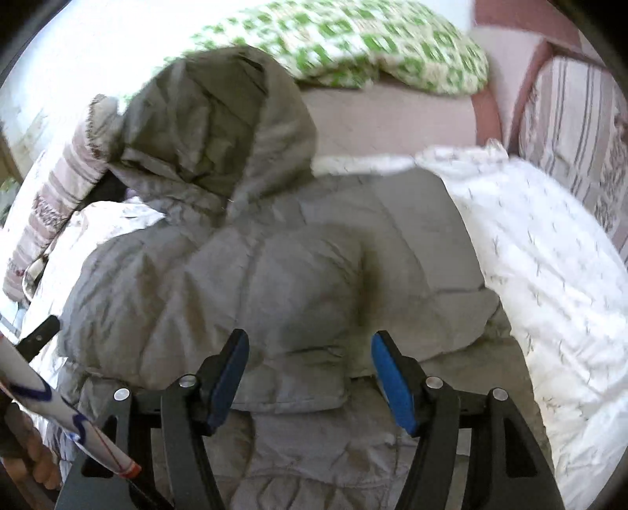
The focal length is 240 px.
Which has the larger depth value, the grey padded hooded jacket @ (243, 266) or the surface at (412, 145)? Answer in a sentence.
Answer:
The surface at (412, 145), it's more distant.
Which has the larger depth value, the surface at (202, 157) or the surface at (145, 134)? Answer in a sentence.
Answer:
The surface at (202, 157), it's more distant.
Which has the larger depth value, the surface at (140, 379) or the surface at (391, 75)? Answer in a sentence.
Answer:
The surface at (391, 75), it's more distant.
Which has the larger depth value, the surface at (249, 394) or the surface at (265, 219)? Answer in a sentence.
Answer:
The surface at (265, 219), it's more distant.
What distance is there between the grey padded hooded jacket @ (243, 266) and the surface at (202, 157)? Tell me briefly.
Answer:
Roughly 20.2 cm.
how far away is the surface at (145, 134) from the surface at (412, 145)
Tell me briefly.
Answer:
Close to 42.5 cm.
